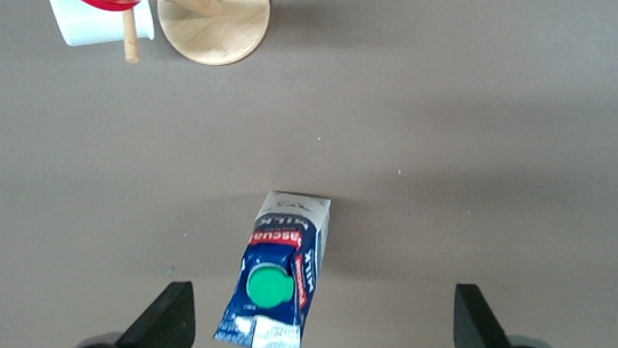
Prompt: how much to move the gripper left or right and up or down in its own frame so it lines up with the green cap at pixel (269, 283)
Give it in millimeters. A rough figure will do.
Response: 56 left / 65 down

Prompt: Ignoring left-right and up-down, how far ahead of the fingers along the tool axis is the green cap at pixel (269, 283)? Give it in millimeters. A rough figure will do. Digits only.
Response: 179

